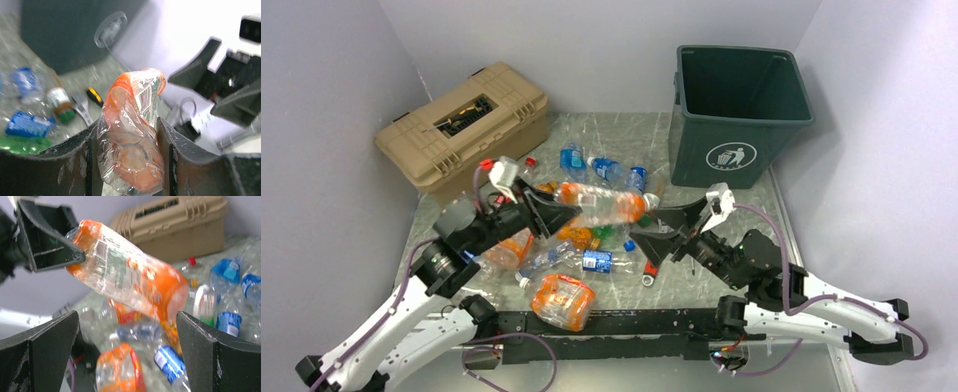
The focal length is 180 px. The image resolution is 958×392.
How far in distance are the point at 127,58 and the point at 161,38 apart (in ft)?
0.67

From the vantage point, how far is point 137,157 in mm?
104

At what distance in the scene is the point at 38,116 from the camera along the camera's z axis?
18.87 inches

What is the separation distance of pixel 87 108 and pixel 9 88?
0.21 meters

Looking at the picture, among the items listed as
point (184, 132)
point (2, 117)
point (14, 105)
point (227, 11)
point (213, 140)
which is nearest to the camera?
point (2, 117)

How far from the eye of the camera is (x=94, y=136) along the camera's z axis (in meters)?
0.10

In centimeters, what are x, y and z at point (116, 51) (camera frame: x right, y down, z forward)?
(-6.9, -23.2, 89.0)

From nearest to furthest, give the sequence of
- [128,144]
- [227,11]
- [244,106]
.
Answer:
1. [128,144]
2. [244,106]
3. [227,11]

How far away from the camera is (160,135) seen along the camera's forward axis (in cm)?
9.8

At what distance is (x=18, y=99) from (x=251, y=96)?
525 mm

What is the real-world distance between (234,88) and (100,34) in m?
0.41

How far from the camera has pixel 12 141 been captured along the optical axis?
366 millimetres

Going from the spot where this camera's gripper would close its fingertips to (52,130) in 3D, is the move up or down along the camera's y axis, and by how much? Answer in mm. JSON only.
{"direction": "down", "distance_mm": 66}

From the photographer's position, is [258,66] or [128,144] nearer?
[128,144]

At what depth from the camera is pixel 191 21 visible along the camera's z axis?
2.174ft

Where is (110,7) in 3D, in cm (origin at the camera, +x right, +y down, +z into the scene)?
(-5.1, -23.5, 46.4)

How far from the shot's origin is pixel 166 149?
78 millimetres

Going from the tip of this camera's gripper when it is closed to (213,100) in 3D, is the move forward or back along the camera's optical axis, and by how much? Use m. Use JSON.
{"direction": "forward", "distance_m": 0.149}

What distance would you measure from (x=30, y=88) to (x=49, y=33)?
0.569 feet

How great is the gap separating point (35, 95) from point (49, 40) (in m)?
0.17

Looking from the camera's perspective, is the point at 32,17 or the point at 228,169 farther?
the point at 32,17

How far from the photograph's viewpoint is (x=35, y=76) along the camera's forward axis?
0.48 m

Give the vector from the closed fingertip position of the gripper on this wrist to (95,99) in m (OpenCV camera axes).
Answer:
(-0.119, -0.012, 0.444)

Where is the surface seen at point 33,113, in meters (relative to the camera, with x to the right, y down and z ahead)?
(-0.255, 0.040, 0.477)

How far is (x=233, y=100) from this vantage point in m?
0.21

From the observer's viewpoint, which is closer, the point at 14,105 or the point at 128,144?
the point at 128,144

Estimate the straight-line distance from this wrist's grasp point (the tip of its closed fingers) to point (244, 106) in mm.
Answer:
174
